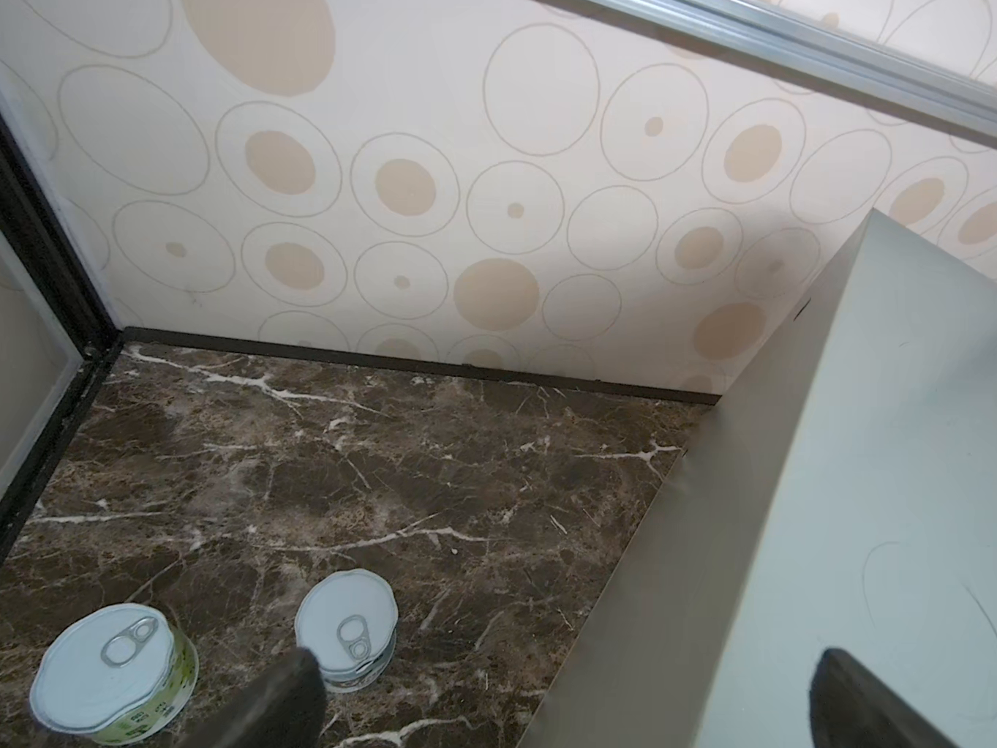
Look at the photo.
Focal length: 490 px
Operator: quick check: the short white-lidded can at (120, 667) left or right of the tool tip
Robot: left
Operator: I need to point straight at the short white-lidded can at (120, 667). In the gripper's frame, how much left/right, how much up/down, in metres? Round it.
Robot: 0.30 metres to the left and 0.21 metres down
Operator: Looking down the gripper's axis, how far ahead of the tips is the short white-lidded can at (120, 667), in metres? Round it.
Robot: 0.17 metres
